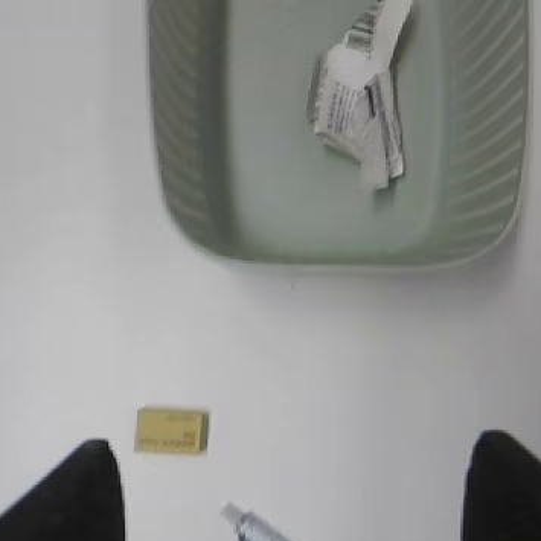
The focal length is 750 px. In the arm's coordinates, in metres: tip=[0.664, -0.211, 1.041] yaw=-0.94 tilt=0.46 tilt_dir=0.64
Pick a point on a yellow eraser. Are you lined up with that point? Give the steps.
Yellow eraser: at (166, 430)
Going straight down, the gripper lands at: (291, 403)
Error right in the picture ≈ -0.062 m
Error up in the picture ≈ -0.012 m
Picture right, in the arm's axes = (cos(yaw), sin(yaw)) = (cos(-0.94), sin(-0.94)) = (0.590, -0.808)
Picture up, in the arm's axes = (-sin(yaw), cos(yaw)) = (0.808, 0.590)
Move = error right × picture right + error up × picture up = -0.062 × (0.590, -0.808) + (-0.012) × (0.808, 0.590) = (-0.046, 0.043) m
Goal = tip + move = (0.664, -0.211) + (-0.046, 0.043) = (0.618, -0.168) m
Length of the move = √((-0.046)² + 0.043²) = 0.063 m
Lined up (within 0.02 m)? 0.063 ≥ 0.02, so no
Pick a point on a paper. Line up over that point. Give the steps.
Paper: at (352, 110)
Going straight down, the gripper lands at: (291, 403)
Error right in the picture ≈ 0.032 m
Error up in the picture ≈ 0.147 m
Picture right, in the arm's axes = (cos(yaw), sin(yaw)) = (cos(-0.94), sin(-0.94)) = (0.590, -0.808)
Picture up, in the arm's axes = (-sin(yaw), cos(yaw)) = (0.808, 0.590)
Move = error right × picture right + error up × picture up = 0.032 × (0.590, -0.808) + 0.147 × (0.808, 0.590) = (0.138, 0.061) m
Goal = tip + move = (0.664, -0.211) + (0.138, 0.061) = (0.802, -0.150) m
Length of the move = √(0.138² + 0.061²) = 0.151 m
Lined up before moving (within 0.02 m)? 0.151 ≥ 0.02, so no
